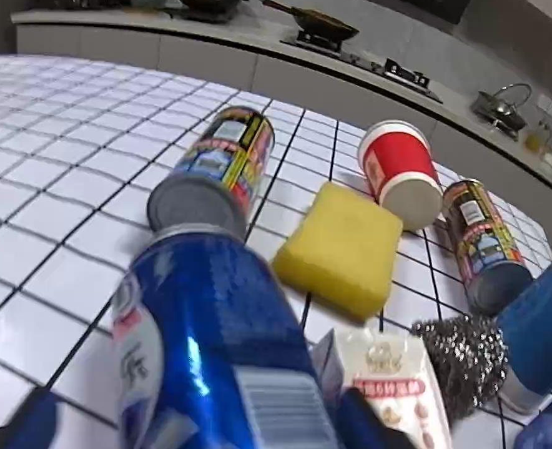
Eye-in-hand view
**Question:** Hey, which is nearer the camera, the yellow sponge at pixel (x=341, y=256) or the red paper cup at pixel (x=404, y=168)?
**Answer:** The yellow sponge.

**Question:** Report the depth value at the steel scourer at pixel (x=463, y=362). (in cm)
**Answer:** Approximately 14.5 centimetres.

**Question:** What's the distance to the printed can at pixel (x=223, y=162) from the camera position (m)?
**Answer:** Approximately 0.199 metres.

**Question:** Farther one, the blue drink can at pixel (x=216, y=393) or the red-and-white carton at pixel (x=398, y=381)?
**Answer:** The red-and-white carton.

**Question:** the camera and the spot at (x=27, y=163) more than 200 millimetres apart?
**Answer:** Yes.

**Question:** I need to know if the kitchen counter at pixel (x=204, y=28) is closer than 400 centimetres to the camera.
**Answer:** Yes.

